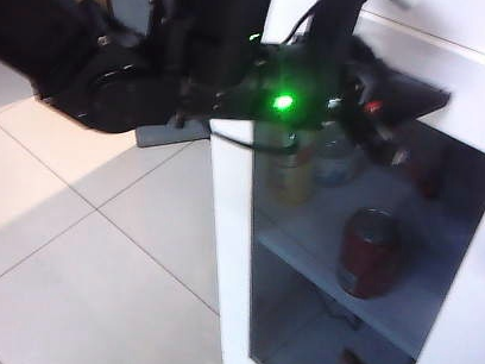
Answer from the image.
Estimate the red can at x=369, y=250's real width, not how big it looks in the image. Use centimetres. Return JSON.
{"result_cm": 6.7}
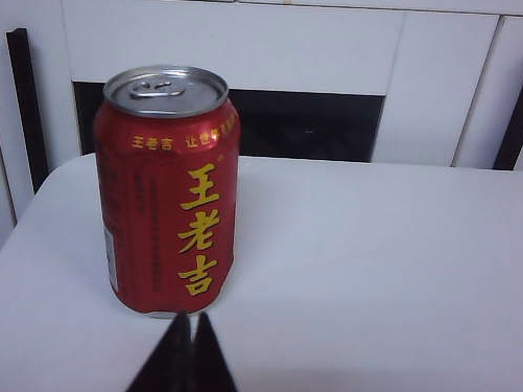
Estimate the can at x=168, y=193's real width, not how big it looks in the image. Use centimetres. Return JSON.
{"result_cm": 6.0}
